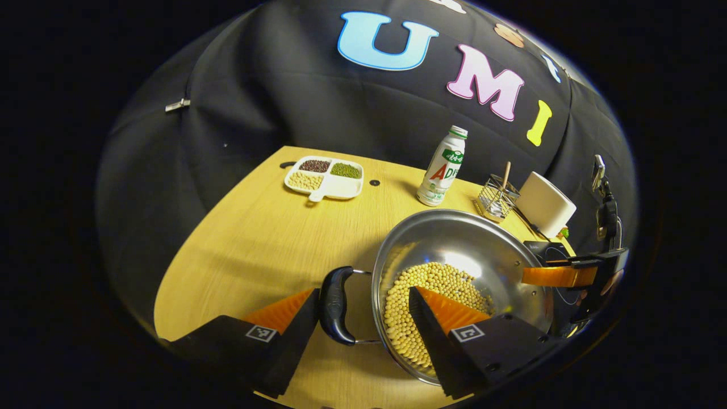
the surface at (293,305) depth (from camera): 4in
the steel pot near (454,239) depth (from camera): 10in
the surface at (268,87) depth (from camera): 15in
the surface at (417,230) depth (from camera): 9in
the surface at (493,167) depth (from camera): 25in
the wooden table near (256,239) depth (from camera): 9in
